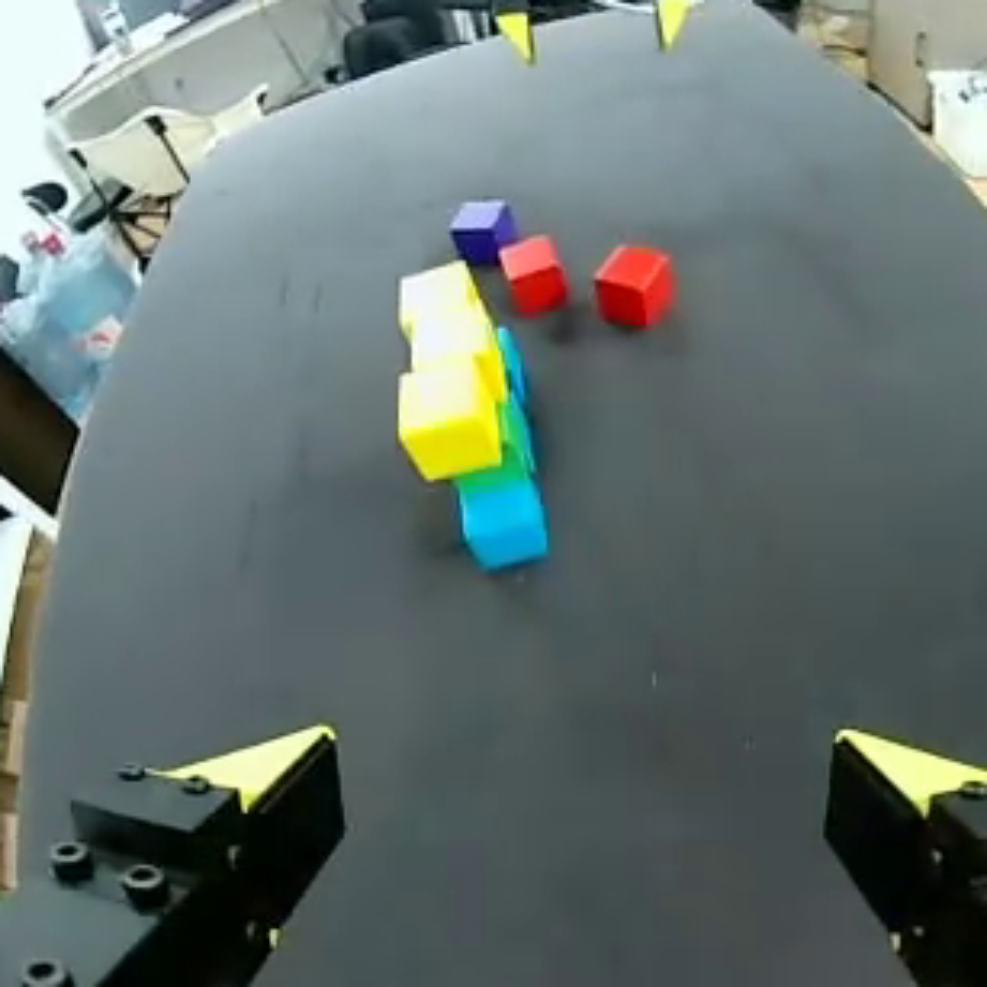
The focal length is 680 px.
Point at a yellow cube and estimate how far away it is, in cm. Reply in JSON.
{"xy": [445, 413], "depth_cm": 23.7}
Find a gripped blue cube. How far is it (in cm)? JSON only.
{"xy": [503, 519], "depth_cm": 28.0}
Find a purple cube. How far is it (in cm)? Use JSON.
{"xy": [480, 229], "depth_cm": 39.7}
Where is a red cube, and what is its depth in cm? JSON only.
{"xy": [631, 287], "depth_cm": 34.5}
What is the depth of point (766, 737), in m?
0.245
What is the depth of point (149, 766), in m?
0.276
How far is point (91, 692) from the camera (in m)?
0.303
